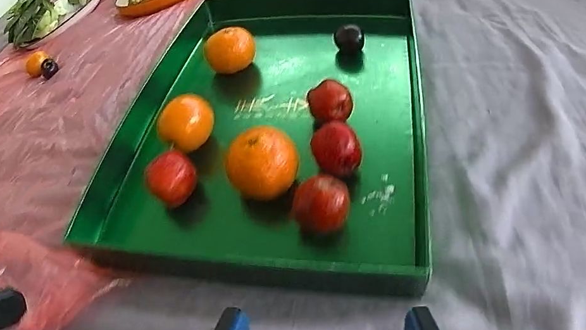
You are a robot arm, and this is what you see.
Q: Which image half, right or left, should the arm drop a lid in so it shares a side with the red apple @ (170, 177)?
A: left
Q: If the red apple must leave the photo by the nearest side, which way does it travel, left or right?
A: left
